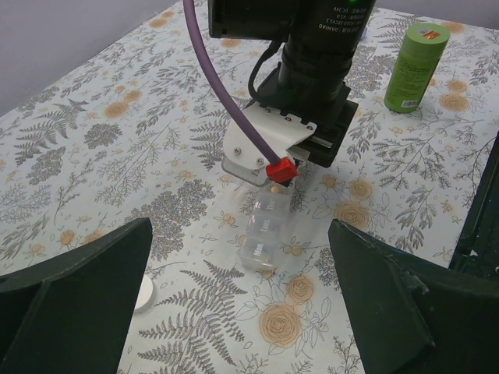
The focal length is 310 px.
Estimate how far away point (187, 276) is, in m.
0.332
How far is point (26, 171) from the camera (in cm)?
45.1
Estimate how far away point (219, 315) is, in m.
0.305
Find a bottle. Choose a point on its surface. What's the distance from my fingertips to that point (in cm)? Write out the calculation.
Where the fingertips would meet: at (240, 226), depth ≈ 14.9 cm
Bottle: at (425, 40), depth ≈ 36.2 cm
Ahead = object depth - fingertip depth = 36.2 - 14.9 = 21.3 cm
Right of the fingertips ≈ 22.0 cm
Down from the fingertips ≈ -19.7 cm
Total distance = sqrt(ahead^2 + right^2 + down^2) = sqrt(21.3^2 + 22.0^2 + (-19.7)^2) = 36.4 cm
